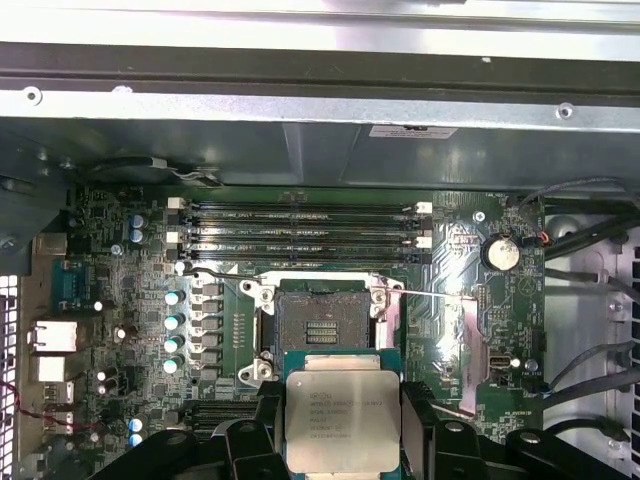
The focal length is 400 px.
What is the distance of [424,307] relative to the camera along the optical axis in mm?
252

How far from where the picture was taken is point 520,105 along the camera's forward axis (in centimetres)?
10.3

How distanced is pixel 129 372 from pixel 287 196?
14.9 centimetres

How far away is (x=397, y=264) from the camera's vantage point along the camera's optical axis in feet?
0.823

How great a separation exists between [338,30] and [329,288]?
180 millimetres

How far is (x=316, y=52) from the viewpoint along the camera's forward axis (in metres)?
0.101

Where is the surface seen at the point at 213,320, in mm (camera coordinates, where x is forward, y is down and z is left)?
(242, 46, 65)

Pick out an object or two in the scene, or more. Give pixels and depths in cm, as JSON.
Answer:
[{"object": "socket", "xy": [323, 325], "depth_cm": 24.7}, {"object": "cpu", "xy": [339, 420], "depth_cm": 14.3}]

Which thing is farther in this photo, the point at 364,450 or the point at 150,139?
the point at 150,139

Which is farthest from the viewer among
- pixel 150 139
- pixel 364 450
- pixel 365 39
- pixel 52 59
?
pixel 365 39

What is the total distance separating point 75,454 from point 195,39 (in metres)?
0.281

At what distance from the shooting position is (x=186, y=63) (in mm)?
100

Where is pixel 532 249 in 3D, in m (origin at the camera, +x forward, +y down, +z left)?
(0.254, 0.003, -0.137)

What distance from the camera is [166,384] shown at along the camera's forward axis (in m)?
0.247

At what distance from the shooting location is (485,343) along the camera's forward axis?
252 mm

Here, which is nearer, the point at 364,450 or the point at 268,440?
the point at 268,440

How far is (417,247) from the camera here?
0.240m

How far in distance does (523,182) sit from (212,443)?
21.2 cm
